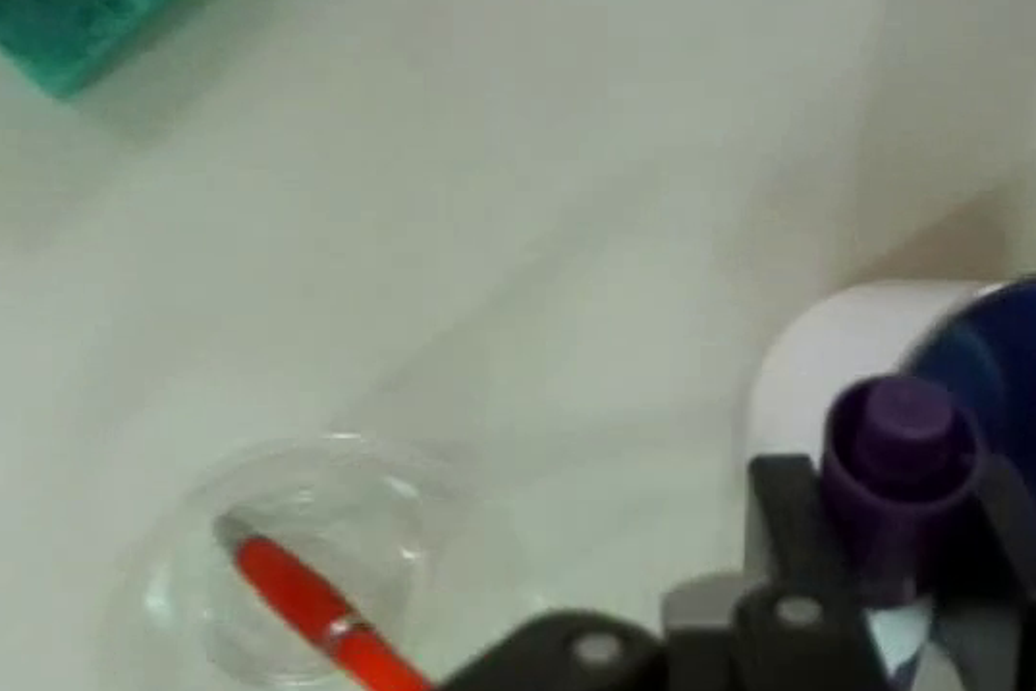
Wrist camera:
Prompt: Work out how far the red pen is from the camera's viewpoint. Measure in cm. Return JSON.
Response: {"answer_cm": 32.7}

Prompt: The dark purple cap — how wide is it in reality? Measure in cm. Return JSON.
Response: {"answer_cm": 1.6}

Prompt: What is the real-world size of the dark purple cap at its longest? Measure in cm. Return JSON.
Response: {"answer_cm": 2.6}

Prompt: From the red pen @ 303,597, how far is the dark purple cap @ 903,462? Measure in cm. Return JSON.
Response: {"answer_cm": 20.8}

